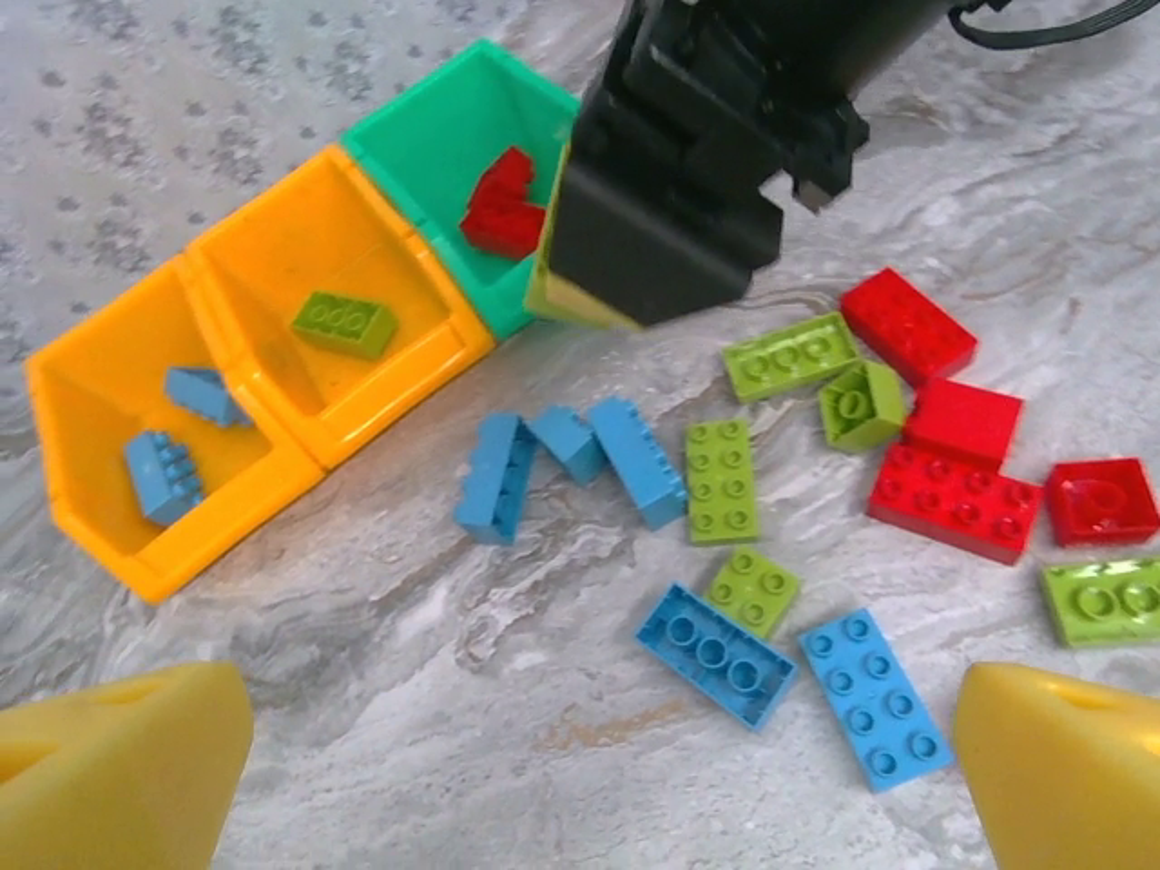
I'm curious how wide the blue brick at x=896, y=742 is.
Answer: 3.1 cm
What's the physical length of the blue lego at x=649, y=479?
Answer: 6.8 cm
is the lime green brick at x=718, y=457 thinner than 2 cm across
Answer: no
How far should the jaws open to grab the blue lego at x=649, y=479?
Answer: 2.4 cm
